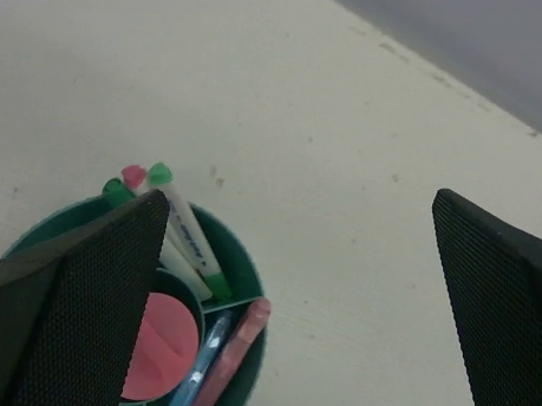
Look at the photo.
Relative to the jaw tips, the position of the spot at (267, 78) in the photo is higher.
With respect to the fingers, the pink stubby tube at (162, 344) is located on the left.
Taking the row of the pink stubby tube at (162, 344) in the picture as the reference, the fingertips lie above it.
